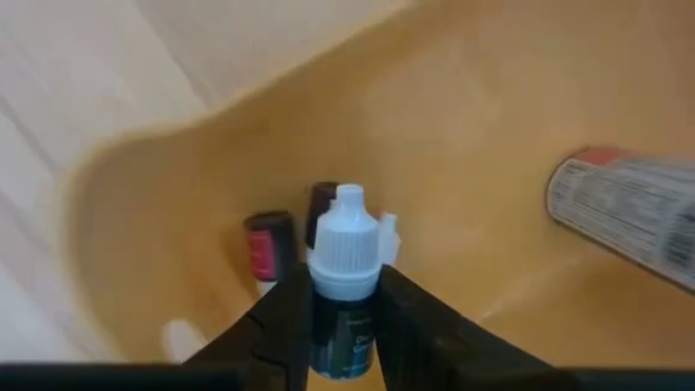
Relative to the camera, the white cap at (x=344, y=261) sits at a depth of 9 centimeters.
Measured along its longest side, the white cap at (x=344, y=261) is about 3 centimeters.
